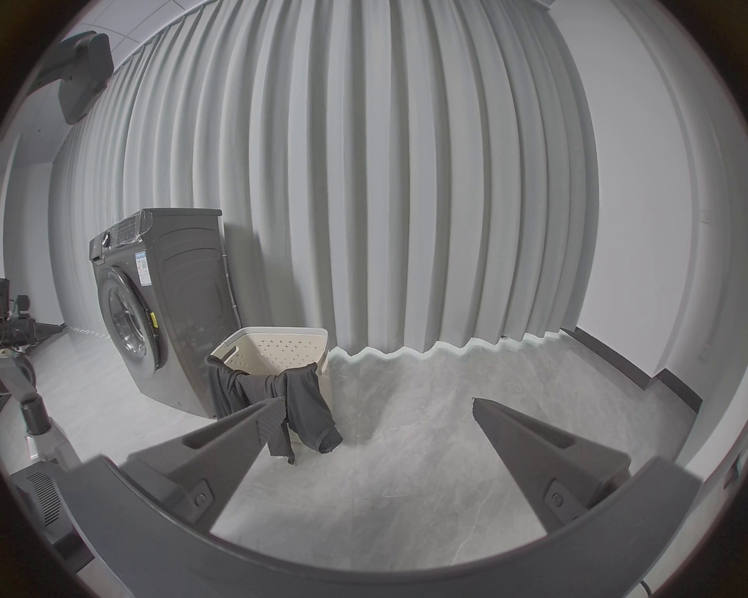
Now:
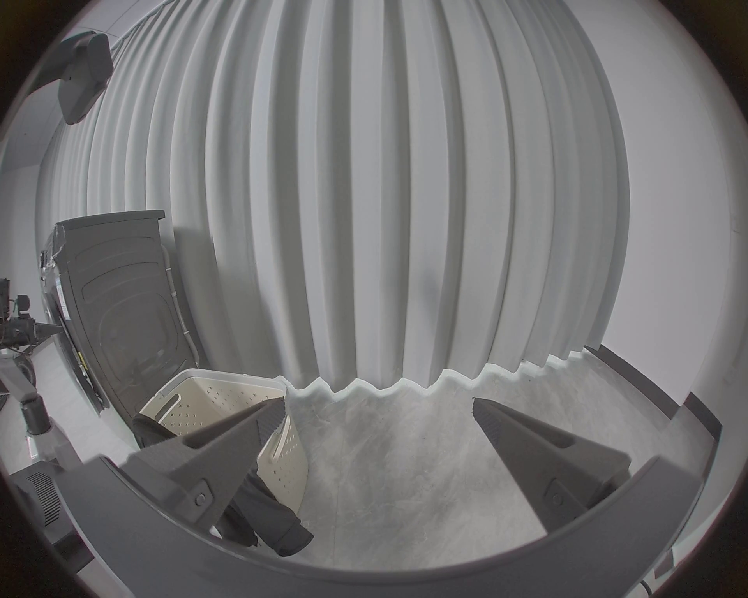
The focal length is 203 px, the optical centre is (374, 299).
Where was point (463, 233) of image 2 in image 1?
[448, 232]
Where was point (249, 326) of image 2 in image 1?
[284, 302]
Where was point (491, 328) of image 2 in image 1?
[472, 305]
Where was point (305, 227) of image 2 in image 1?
[333, 228]
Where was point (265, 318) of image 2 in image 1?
[297, 297]
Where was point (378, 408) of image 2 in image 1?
[385, 367]
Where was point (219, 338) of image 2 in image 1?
[257, 314]
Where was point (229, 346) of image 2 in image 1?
[264, 321]
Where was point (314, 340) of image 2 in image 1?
[335, 314]
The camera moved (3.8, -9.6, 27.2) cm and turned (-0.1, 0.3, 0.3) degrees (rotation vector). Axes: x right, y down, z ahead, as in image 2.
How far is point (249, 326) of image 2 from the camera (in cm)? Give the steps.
Match in image 1: (284, 302)
Lens distortion: too large to triangulate
Depth: about 78.2 cm
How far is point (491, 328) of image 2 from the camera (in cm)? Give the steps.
Match in image 1: (472, 305)
Lens distortion: too large to triangulate
Depth: about 80.3 cm
